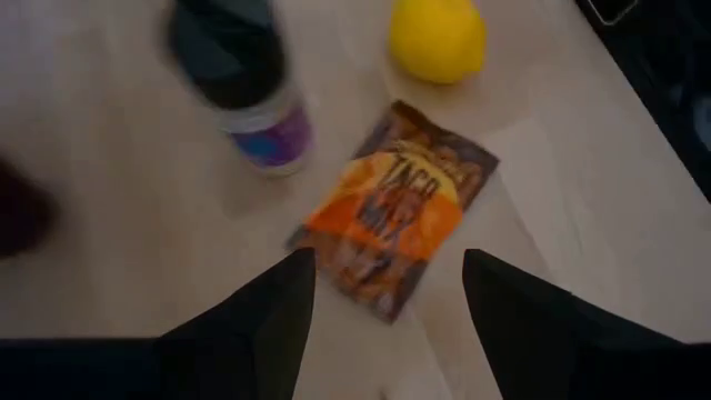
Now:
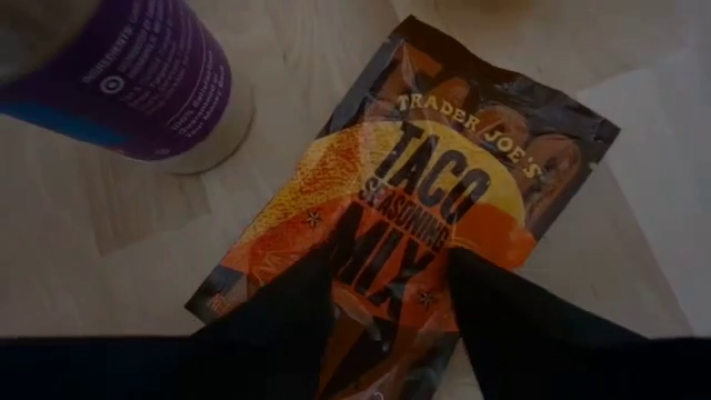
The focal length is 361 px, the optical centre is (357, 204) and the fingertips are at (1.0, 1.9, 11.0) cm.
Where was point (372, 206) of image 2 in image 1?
[381, 194]
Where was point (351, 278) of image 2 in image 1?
[372, 228]
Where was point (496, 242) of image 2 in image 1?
[444, 213]
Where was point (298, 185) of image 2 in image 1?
[343, 183]
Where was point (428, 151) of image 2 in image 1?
[409, 168]
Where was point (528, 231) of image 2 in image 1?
[459, 208]
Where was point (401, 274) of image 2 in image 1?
[397, 227]
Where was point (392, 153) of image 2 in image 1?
[391, 169]
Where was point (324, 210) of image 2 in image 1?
[358, 196]
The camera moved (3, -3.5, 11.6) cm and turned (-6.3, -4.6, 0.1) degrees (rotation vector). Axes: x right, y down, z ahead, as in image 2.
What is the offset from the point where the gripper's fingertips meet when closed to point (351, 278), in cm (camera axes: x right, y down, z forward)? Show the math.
Same point in image 1: (372, 228)
Lens distortion: small
With the camera's turn undone = (372, 228) rotated by (6.3, 4.6, -0.1) degrees = (401, 188)
Parallax in y = 188 − 278 = -90 px
Pixels from centre = 188 − 204 = -16 px
Depth = (focal length × move down − pixels from centre × move ahead) ÷ parallax = (361 × (-3.5) − (-16) × 11.6) ÷ (-90) = (-1263.5 − (-185.6)) ÷ (-90) = -1077.9 ÷ (-90) = 12.0 cm
Right of the camera = (x − centre x) × depth ÷ focal length = (351 − 357) × 12.0 ÷ 361 = -0.2 cm
Down from the camera = (y − centre y) × depth ÷ focal length = (278 − 204) × 12.0 ÷ 361 = 2.5 cm
Offset = (right, down, depth) − fingertips = (-0.2, 2.5, 12.0) − (1.0, 1.9, 11.0) = (-1.2, 0.6, 1.0) cm
Would the fingertips close on that exact spot? maybe
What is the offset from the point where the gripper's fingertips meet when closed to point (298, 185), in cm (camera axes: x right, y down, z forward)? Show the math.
Same point in image 1: (343, 183)
Lens distortion: small
With the camera's turn undone = (343, 183) rotated by (6.3, 4.6, -0.1) degrees = (372, 143)
Parallax in x = 372 − 298 = 74 px
Pixels from centre = 372 − 357 = 15 px
Depth = (focal length × move right − pixels from centre × move ahead) ÷ parallax = (361 × 3 − 15 × 11.6) ÷ 74 = (1083 − 174) ÷ 74 = 909 ÷ 74 = 12.3 cm
Right of the camera = (x − centre x) × depth ÷ focal length = (298 − 357) × 12.3 ÷ 361 = -2.0 cm
Down from the camera = (y − centre y) × depth ÷ focal length = (185 − 204) × 12.3 ÷ 361 = -0.6 cm
Offset = (right, down, depth) − fingertips = (-2.0, -0.6, 12.3) − (1.0, 1.9, 11.0) = (-3.0, -2.5, 1.3) cm
Would the fingertips close on that exact spot? no
